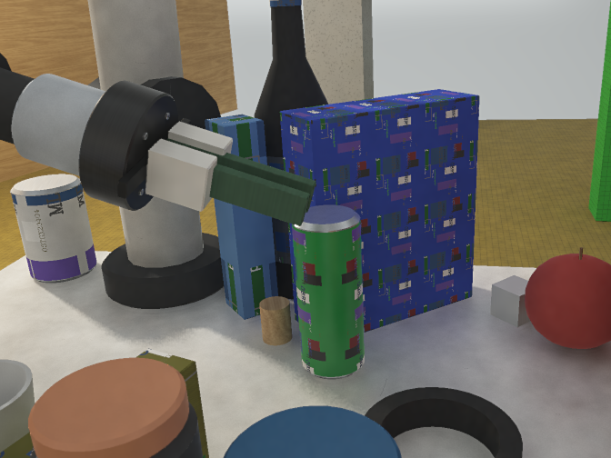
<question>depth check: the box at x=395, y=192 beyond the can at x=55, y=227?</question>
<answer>no</answer>
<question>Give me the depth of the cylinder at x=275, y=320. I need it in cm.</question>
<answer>54.8 centimeters</answer>
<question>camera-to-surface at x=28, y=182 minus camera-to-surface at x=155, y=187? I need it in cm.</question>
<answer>29.7 centimeters</answer>
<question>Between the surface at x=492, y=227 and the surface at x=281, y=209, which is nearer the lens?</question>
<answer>the surface at x=281, y=209</answer>
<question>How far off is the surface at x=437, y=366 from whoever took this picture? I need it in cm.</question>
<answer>50.9 centimeters</answer>
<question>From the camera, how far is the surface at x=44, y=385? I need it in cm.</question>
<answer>52.2 centimeters</answer>
